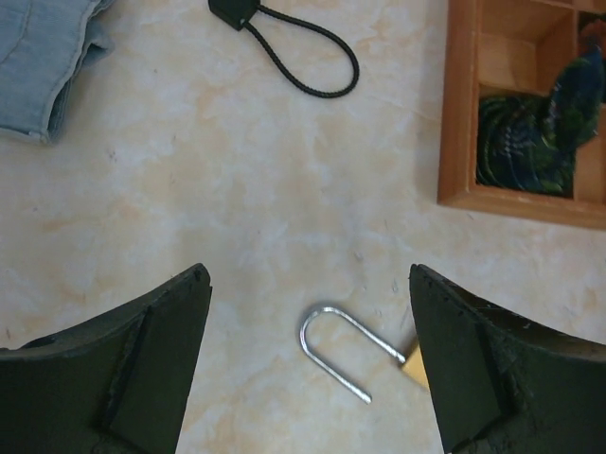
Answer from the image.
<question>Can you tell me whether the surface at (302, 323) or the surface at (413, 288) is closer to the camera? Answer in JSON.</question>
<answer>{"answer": "surface at (413, 288)"}</answer>
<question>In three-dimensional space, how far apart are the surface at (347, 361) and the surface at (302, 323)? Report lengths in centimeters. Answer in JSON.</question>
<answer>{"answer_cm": 4.6}</answer>
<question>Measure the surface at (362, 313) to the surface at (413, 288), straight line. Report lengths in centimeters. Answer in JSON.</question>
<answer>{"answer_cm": 15.4}</answer>
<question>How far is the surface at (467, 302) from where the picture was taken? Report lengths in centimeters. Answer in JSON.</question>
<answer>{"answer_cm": 10.3}</answer>
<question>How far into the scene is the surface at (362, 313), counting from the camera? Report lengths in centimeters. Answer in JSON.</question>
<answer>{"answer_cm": 29.3}</answer>
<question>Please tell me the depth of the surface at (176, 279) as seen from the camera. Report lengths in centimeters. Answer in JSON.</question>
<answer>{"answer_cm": 12.6}</answer>
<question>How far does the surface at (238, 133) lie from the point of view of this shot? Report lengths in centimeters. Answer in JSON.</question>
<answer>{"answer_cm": 30.5}</answer>
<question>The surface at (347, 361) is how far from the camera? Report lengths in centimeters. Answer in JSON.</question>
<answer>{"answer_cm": 28.6}</answer>
